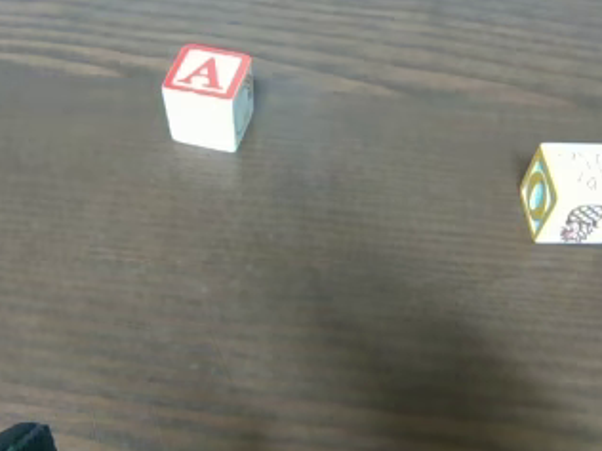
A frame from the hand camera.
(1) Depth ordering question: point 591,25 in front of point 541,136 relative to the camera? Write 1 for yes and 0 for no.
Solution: 0
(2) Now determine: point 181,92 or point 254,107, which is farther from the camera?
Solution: point 254,107
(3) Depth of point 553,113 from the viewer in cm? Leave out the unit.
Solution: 29.5
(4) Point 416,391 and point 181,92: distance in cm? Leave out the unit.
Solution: 14.8
